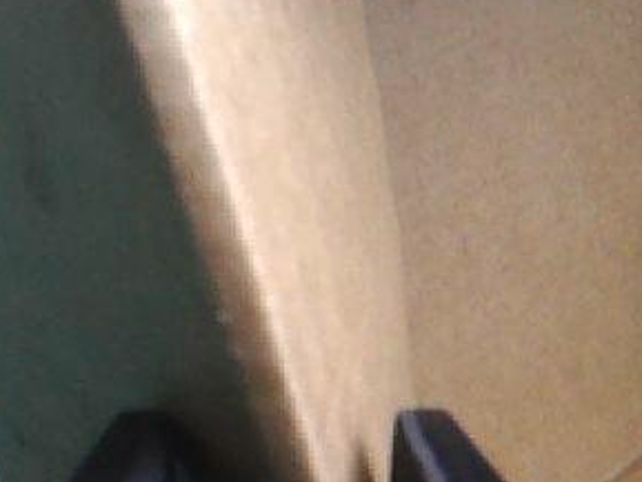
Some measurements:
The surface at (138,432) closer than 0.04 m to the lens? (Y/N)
N.
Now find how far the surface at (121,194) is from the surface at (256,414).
0.024 m.
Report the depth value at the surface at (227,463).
0.111 m.
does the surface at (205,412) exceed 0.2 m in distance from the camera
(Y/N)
N.
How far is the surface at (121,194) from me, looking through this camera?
0.102 m.
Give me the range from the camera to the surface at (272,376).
0.103 m.
